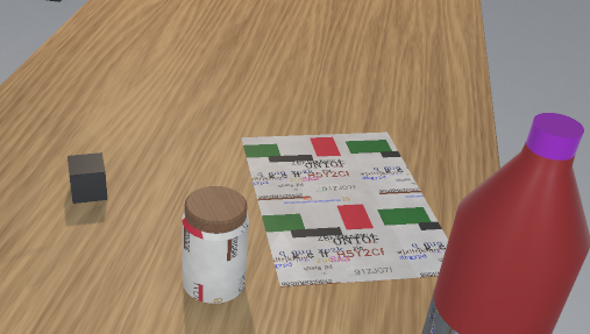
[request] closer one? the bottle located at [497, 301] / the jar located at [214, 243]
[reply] the bottle
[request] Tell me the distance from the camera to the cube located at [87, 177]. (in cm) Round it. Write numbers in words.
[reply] eighty-three centimetres
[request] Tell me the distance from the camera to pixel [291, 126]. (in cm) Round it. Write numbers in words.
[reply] one hundred four centimetres
